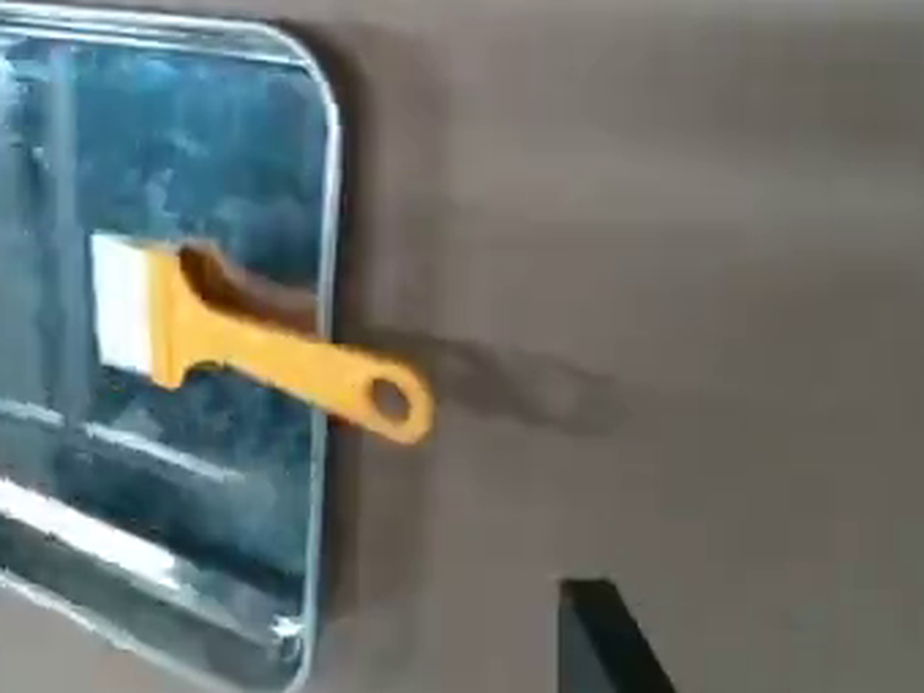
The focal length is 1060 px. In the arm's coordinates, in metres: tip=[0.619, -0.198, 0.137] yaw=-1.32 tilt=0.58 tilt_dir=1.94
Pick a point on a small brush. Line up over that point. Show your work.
Small brush: pixel (162, 328)
Where the gripper would land: (570, 350)
Gap right in the image ≈ -0.127 m
Gap up in the image ≈ -0.011 m, after correcting for the viewing angle (in raw pixels, the point is above the landing spot)
Image right, in the arm's axes = (cos(yaw), sin(yaw)) = (cos(-1.32), sin(-1.32)) = (0.248, -0.969)
Image up, in the arm's axes = (-sin(yaw), cos(yaw)) = (0.969, 0.248)
Move = gap right × image right + gap up × image up = -0.127 × (0.248, -0.969) + (-0.011) × (0.969, 0.248) = (-0.042, 0.120) m
New position = tip + move = (0.619, -0.198) + (-0.042, 0.120) = (0.577, -0.078) m
Length of the move = √((-0.042)² + 0.120²) = 0.127 m
Already lined up (within 0.02 m)? 0.127 ≥ 0.02, so no
